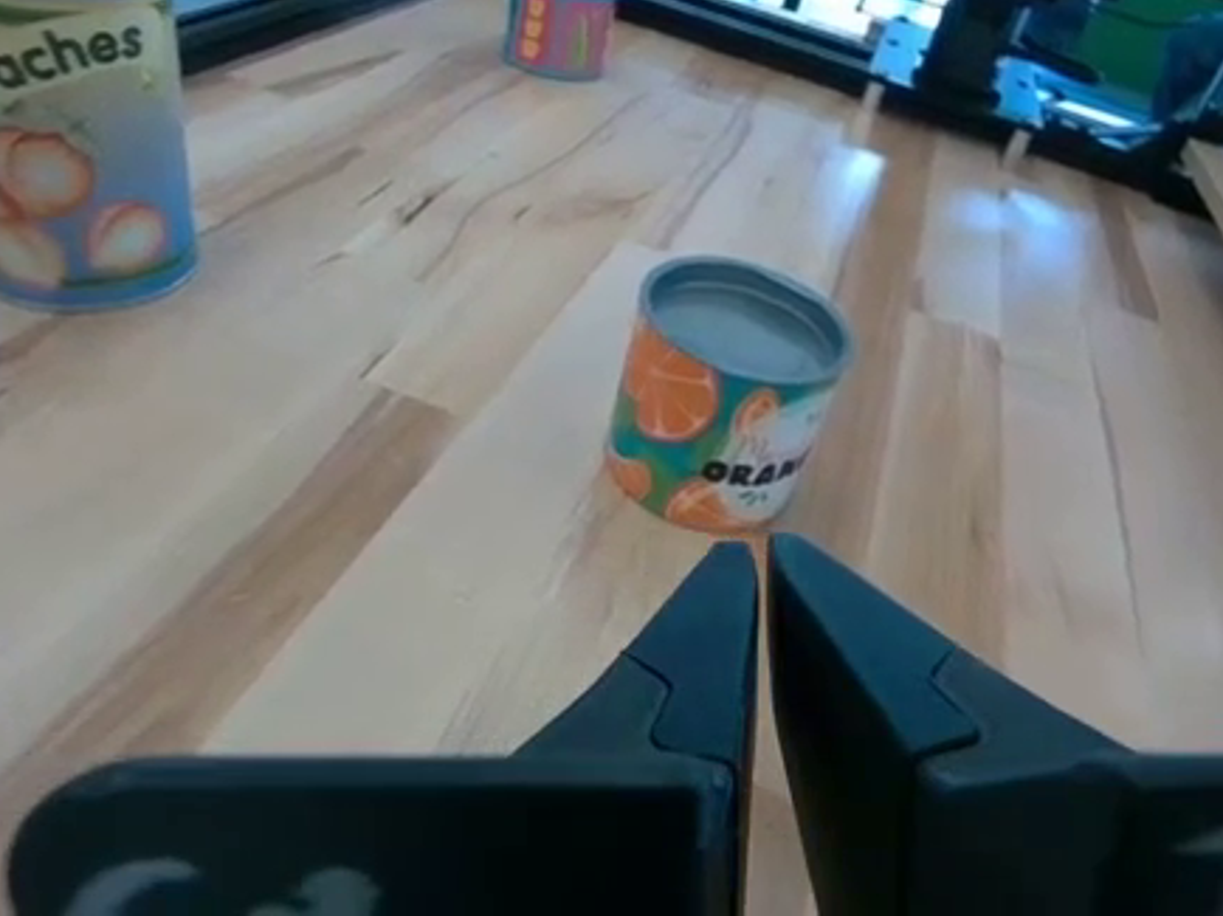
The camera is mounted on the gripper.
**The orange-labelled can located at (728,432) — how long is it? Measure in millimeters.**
87

